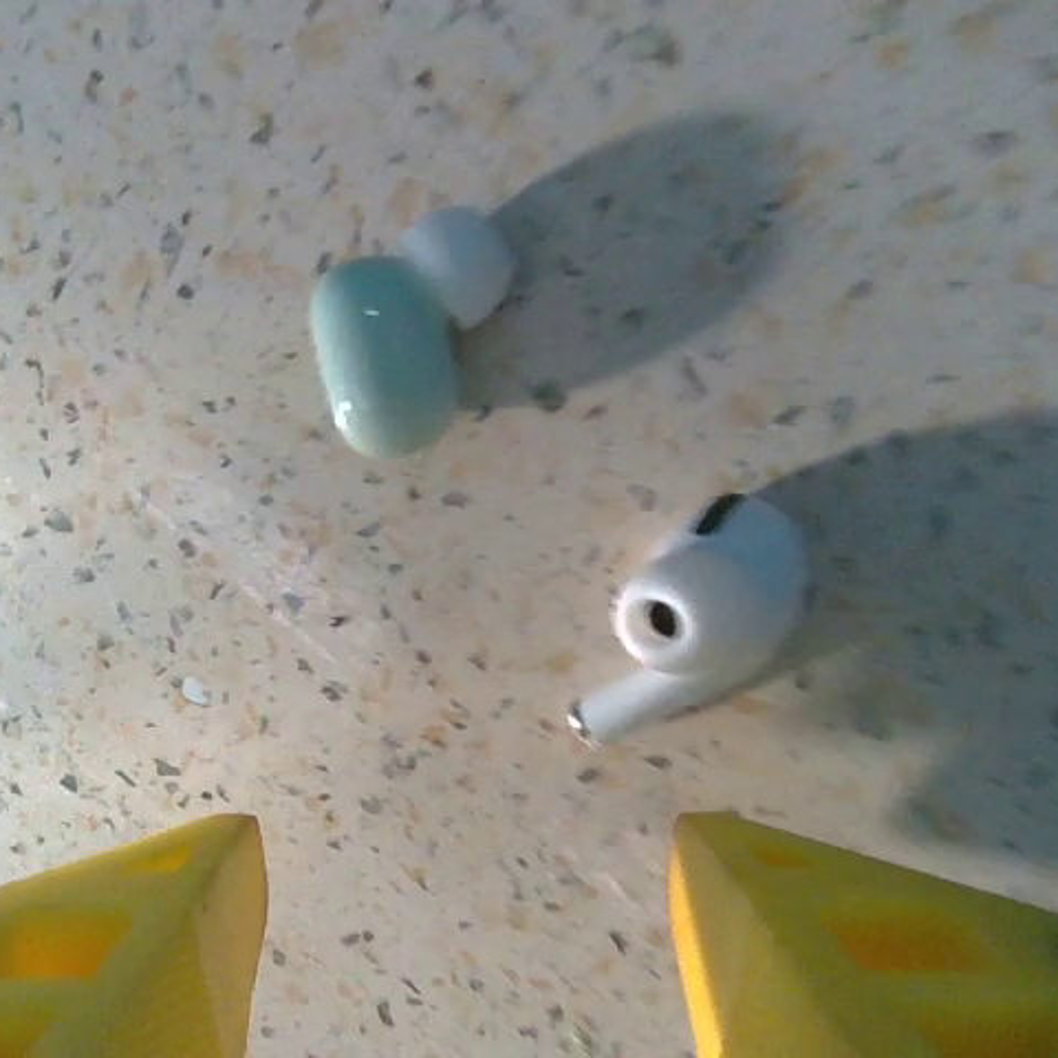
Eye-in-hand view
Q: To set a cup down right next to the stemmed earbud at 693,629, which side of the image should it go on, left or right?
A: Right
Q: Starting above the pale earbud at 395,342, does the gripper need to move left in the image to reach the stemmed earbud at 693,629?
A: No
